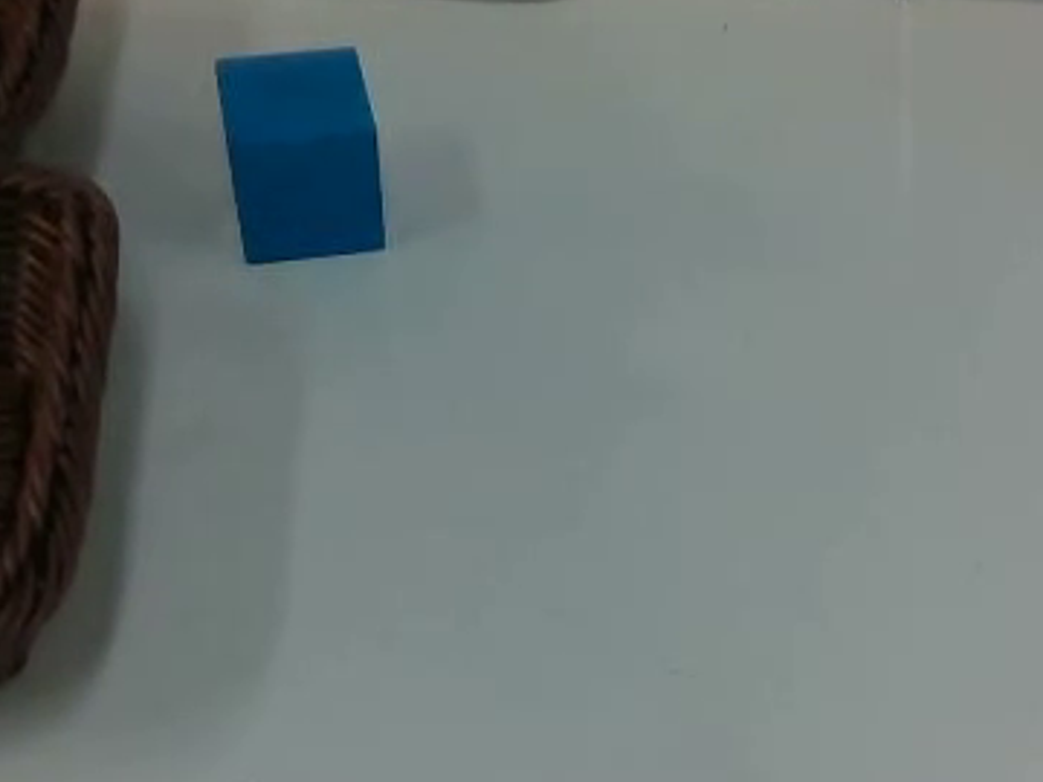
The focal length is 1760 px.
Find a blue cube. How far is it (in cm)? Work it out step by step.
Location: (305, 154)
Edge pixels: (290, 52), (316, 256)
Apparent size = sqrt((316 - 290)**2 + (256 - 52)**2) = 206 px
Real size ~ 6.8 cm
Depth = focal length * real size / apparent size = 1760 * 6.8 / 206 = 58.1 cm
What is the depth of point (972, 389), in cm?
57.4
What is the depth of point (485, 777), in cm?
47.1
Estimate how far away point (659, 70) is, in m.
0.693
